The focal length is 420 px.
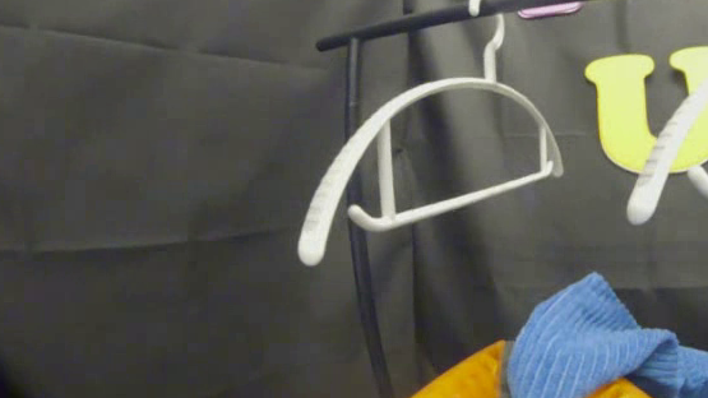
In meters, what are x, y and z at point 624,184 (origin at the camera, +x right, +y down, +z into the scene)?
(0.527, -0.019, 0.676)

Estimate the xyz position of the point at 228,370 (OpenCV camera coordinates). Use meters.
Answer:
(-0.325, 0.440, 0.837)

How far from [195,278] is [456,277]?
0.586 m

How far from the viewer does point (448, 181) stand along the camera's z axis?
1.018 m

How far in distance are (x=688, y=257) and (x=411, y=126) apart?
792 millimetres

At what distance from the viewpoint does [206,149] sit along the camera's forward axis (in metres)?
0.825

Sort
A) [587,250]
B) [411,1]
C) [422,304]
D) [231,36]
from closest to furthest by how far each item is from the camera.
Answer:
[587,250], [231,36], [422,304], [411,1]

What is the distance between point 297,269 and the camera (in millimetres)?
957

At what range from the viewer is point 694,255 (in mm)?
558

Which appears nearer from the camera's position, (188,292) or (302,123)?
(188,292)

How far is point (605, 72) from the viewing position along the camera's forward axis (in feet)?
2.477

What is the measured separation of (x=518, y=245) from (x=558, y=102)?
399 mm

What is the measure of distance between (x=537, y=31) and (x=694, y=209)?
64.9 centimetres

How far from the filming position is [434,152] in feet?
3.449

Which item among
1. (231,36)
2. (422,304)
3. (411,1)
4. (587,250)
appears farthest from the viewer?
(411,1)

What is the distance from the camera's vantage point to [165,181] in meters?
0.778

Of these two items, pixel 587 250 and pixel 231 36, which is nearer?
pixel 587 250

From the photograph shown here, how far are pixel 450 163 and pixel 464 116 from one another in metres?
0.143

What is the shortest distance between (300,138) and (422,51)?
45.8 cm

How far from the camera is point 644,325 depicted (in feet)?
2.012

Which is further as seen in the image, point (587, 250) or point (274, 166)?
point (274, 166)

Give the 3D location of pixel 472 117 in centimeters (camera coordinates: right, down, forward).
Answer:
(29.6, -23.3, 97.8)

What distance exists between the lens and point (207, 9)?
79.4cm
